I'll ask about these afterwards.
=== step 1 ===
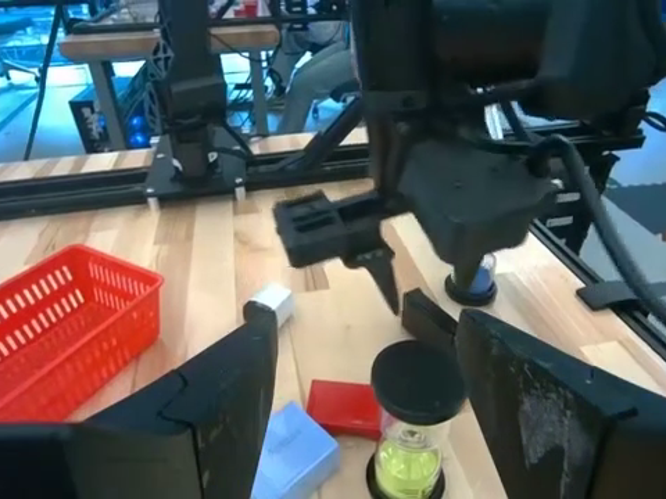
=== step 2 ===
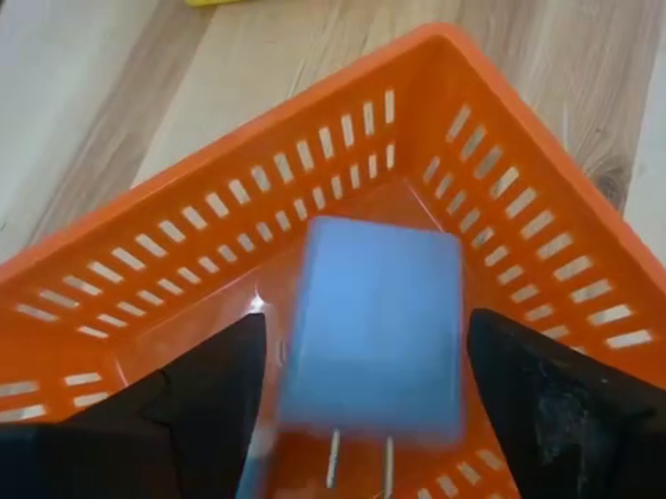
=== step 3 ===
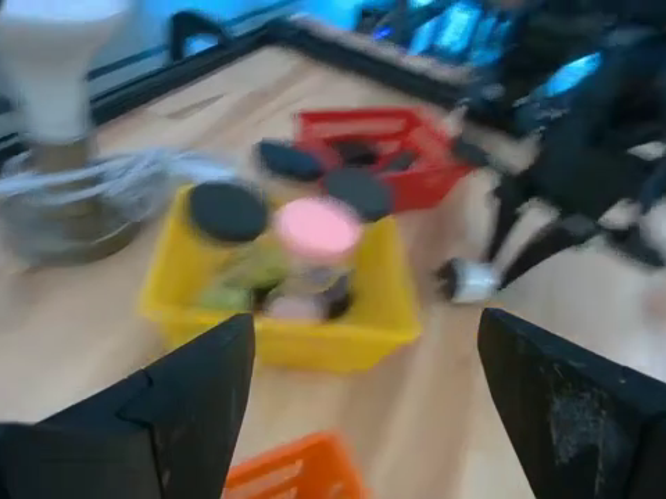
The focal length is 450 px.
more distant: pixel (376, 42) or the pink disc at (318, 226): pixel (376, 42)
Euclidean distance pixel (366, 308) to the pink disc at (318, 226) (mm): 102
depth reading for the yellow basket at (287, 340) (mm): 254
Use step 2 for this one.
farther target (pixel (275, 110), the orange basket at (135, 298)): orange basket at (135, 298)
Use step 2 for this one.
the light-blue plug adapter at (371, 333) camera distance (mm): 119
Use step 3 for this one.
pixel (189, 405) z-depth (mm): 67
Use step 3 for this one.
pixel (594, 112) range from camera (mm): 315
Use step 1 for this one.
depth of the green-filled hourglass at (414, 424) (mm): 199
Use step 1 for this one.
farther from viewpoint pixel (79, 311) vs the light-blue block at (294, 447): pixel (79, 311)
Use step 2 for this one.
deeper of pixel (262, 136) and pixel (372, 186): pixel (372, 186)
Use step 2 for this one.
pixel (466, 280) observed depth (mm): 151
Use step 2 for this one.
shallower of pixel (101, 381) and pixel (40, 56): pixel (101, 381)
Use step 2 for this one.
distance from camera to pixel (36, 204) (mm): 170
